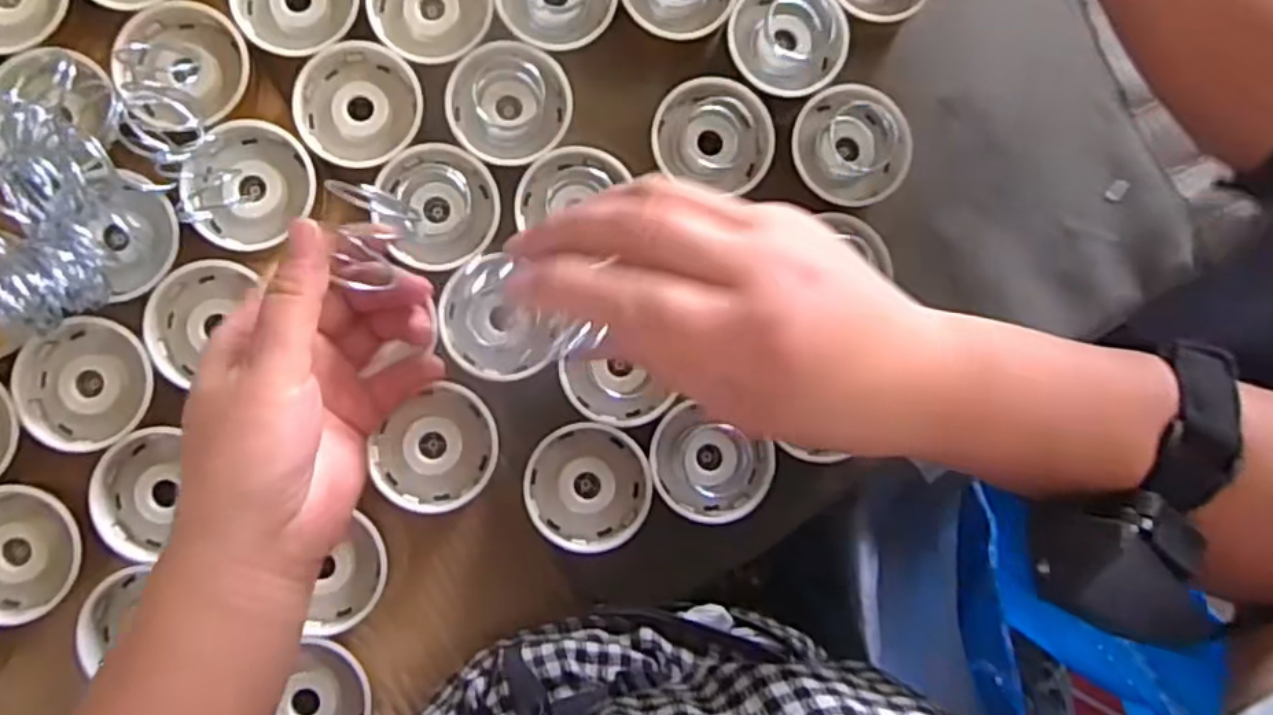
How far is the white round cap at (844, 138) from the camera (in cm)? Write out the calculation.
Opposite edges: (851, 83), (851, 208)
Real size ≈ 7.1 cm
Size in the image = 208 - 83 = 125 px
Focal length ≈ 820 px
Distance from the camera = focal length · real size / size in the image = 820 · 7.1 / 125 = 46.6 cm
